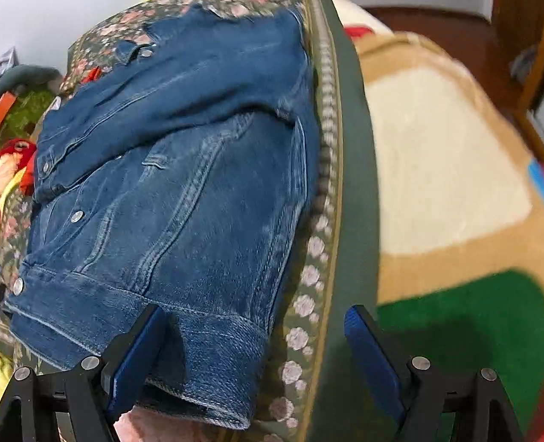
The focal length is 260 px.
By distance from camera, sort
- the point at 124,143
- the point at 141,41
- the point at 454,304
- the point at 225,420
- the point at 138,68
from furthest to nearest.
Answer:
the point at 141,41 > the point at 138,68 > the point at 124,143 > the point at 454,304 > the point at 225,420

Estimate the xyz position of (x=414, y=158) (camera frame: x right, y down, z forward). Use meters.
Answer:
(0.107, -0.048, 0.172)

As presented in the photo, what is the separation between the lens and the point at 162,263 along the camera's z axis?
12.7 cm

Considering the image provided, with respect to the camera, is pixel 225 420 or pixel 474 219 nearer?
pixel 225 420

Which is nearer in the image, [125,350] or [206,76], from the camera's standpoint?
[125,350]

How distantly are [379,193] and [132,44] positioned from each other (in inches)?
18.17

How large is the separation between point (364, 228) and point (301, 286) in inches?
2.17

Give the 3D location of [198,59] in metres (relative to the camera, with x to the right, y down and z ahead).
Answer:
(-0.083, -0.194, 0.262)

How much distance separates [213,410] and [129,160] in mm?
229

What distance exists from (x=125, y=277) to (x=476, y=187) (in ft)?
0.76

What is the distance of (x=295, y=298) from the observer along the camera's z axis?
0.14m

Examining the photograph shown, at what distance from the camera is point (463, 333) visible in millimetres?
104

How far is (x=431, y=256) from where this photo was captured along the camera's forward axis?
13.8 centimetres

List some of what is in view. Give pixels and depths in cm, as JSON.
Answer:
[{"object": "blanket", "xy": [453, 173], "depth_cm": 15.6}]

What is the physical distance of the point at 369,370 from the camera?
8.1cm

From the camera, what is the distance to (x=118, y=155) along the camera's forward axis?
24.7 cm

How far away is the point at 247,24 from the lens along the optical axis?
0.28 m

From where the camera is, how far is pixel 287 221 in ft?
0.50
